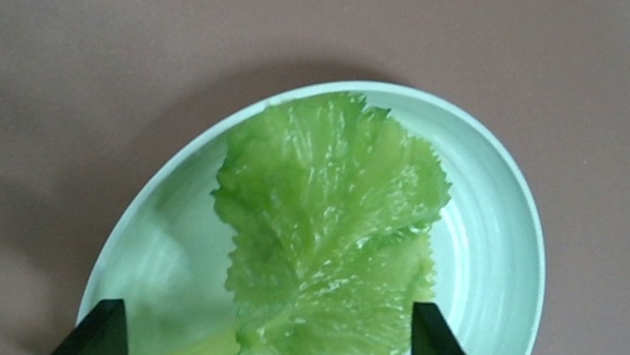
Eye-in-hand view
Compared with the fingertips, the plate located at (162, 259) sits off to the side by 0.039 m left.
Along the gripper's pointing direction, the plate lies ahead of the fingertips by 0.014 m.
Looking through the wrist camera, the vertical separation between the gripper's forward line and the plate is 0.020 m up.
